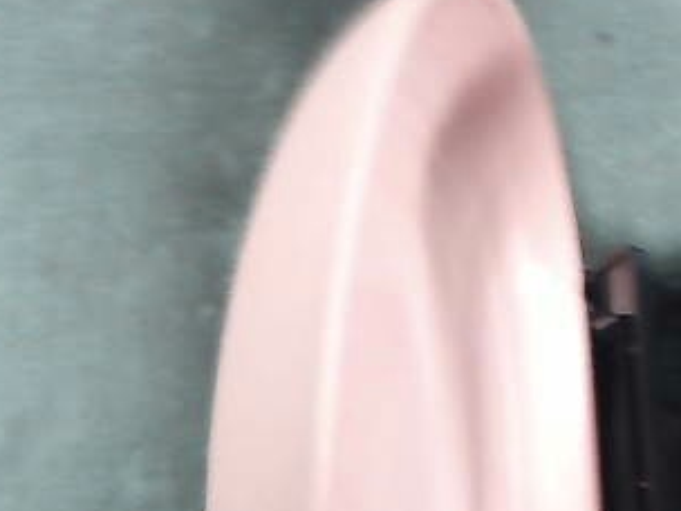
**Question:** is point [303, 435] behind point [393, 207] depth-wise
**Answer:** no

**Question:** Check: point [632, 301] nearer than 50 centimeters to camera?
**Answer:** yes

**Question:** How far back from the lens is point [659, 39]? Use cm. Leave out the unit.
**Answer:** 32.5

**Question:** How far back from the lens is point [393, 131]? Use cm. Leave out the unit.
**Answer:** 18.4

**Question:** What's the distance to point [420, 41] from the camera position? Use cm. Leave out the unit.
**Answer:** 15.6

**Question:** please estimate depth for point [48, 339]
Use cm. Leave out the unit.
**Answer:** 29.4

